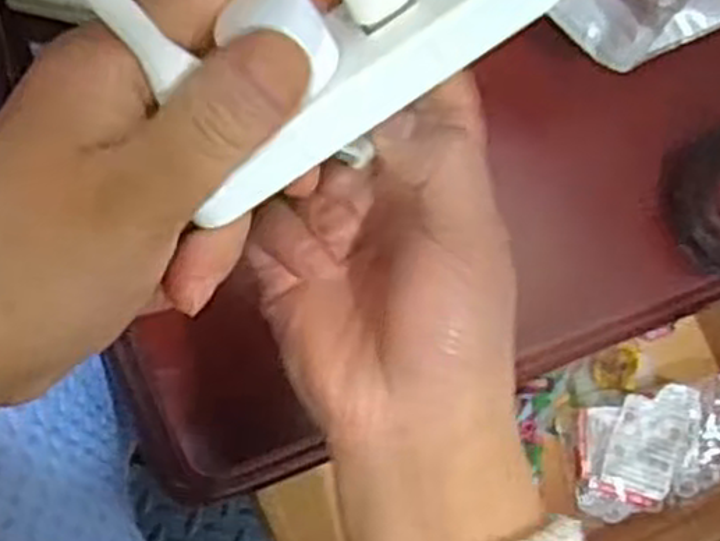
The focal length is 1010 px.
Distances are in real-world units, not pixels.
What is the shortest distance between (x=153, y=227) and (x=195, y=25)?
0.047m

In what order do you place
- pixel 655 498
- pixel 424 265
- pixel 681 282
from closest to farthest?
pixel 424 265
pixel 681 282
pixel 655 498

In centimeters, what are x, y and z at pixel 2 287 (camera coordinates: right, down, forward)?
(-7.7, 0.4, 20.9)

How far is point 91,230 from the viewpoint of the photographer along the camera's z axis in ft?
0.707

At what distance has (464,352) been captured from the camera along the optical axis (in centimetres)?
29.2

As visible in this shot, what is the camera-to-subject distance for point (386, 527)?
0.302 meters

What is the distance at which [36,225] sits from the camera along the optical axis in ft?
0.692

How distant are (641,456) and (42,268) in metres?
0.575

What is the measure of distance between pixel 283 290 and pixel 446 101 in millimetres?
87

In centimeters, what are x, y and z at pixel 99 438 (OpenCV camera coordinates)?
(-12.9, 8.3, 48.6)

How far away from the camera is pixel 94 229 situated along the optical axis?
0.708ft

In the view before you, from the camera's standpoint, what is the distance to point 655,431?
71.3 cm

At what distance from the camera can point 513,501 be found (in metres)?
0.299

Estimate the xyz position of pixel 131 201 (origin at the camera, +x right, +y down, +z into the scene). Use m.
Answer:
(-0.050, -0.015, 0.217)

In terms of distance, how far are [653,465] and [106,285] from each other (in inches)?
22.37

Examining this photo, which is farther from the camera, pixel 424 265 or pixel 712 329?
pixel 712 329

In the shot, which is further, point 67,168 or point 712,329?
point 712,329

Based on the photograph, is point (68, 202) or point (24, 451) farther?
point (24, 451)

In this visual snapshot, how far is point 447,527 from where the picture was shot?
0.968 ft

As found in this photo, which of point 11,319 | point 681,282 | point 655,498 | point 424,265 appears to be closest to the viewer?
point 11,319

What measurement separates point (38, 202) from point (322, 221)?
10.1 cm

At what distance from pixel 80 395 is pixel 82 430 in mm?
17

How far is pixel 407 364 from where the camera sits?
11.53 inches
